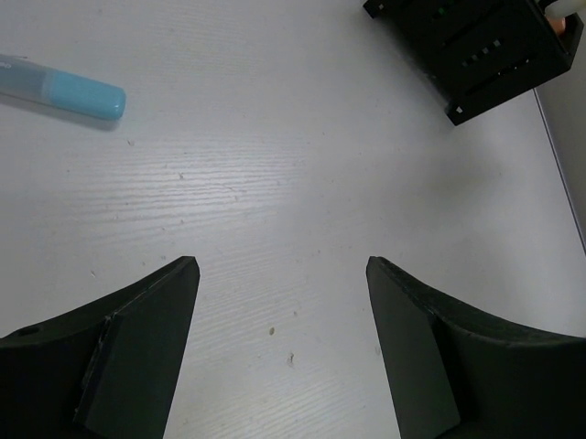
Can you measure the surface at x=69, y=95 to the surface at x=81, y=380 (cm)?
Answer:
Approximately 21.5 centimetres.
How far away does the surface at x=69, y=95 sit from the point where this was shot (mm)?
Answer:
Depth: 223 millimetres.
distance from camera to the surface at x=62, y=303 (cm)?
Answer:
That's 21.3 centimetres.
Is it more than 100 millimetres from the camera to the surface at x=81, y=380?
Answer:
No.
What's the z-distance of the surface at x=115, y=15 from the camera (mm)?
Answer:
Maybe 266 millimetres.
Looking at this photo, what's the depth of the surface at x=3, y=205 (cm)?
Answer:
20.8 centimetres from the camera.
